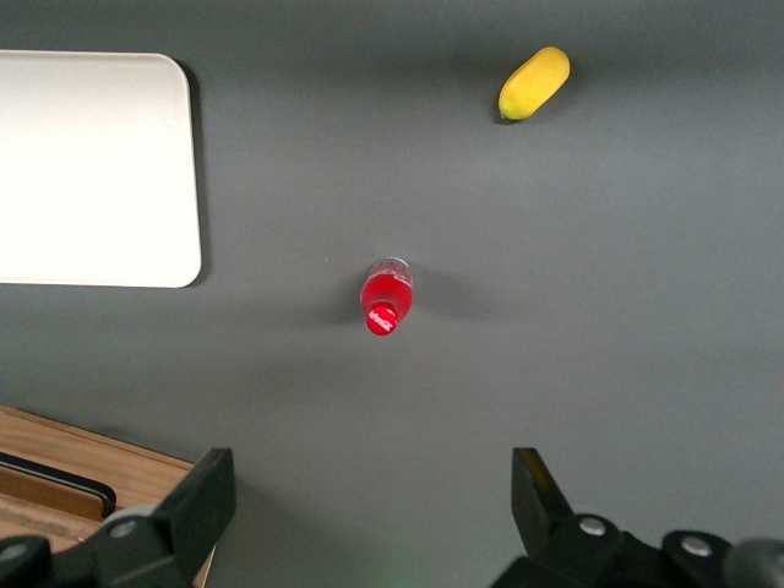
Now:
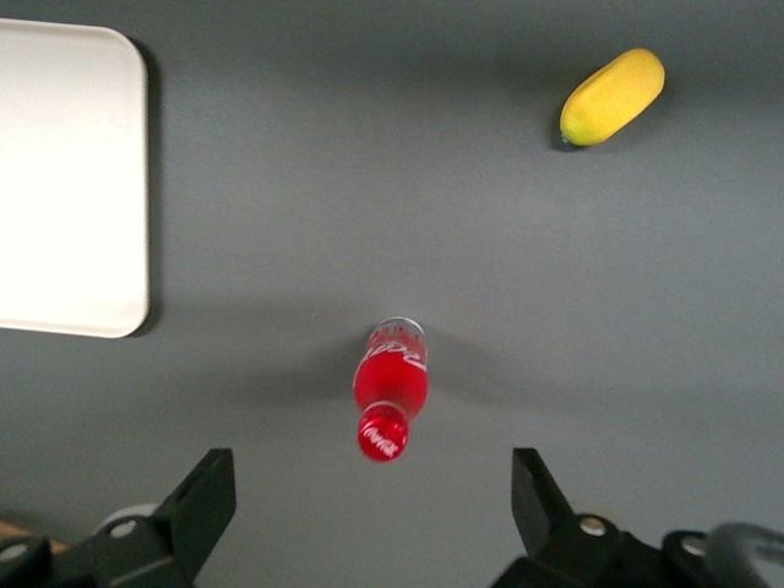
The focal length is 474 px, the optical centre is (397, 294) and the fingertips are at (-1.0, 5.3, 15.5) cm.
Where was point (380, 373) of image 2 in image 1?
[378, 285]
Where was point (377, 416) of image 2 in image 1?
[377, 307]
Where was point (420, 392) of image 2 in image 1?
[406, 296]
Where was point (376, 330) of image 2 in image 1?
[374, 266]
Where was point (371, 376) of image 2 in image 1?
[372, 288]
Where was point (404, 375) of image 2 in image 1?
[395, 286]
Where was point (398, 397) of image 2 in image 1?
[391, 298]
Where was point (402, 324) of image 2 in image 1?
[392, 260]
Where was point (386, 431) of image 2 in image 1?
[384, 315]
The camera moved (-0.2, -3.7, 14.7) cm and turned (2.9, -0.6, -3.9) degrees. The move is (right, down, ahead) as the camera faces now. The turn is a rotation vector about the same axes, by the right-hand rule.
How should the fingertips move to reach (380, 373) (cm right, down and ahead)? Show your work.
Match in image 1: (378, 285)
Lens distortion: small
Without the rotation = (378, 285) rotated by (-2.9, 0.6, 3.9) degrees = (383, 308)
Shift in y = 308 - 373 = -65 px
Pixels from centre = 308 - 294 = 14 px
Depth = (focal length × move down - pixels from centre × move ahead) / shift = (474 × (-3.7) - 14 × 14.7) / (-65) = (-1753.8 - 205.8) / (-65) = -1959.6 / (-65) = 30.1 cm
Right of the camera = (x - centre x) × depth / focal length = (380 - 397) × 30.1 / 474 = -1.1 cm
Down from the camera = (y - centre y) × depth / focal length = (373 - 294) × 30.1 / 474 = 5.0 cm
From the fingertips = (right, down, depth) - fingertips = (-1.1, 5.0, 30.1) - (-1.0, 5.3, 15.5) = (-0.1, -0.3, 14.6) cm
Between the fingers? no
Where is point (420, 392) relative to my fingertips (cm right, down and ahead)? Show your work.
Match in image 1: (406, 296)
Lens distortion: small
Without the rotation = (406, 296) rotated by (-2.9, 0.6, 3.9) degrees = (410, 321)
Shift in y = 321 - 392 = -71 px
Pixels from centre = 321 - 294 = 27 px
Depth = (focal length × move down - pixels from centre × move ahead) / shift = (474 × (-3.7) - 27 × 14.7) / (-71) = (-1753.8 - 396.9) / (-71) = -2150.7 / (-71) = 30.3 cm
Right of the camera = (x - centre x) × depth / focal length = (420 - 397) × 30.3 / 474 = 1.5 cm
Down from the camera = (y - centre y) × depth / focal length = (392 - 294) × 30.3 / 474 = 6.3 cm
From the fingertips = (right, down, depth) - fingertips = (1.5, 6.3, 30.3) - (-1.0, 5.3, 15.5) = (2.5, 1.0, 14.8) cm
Between the fingers? no
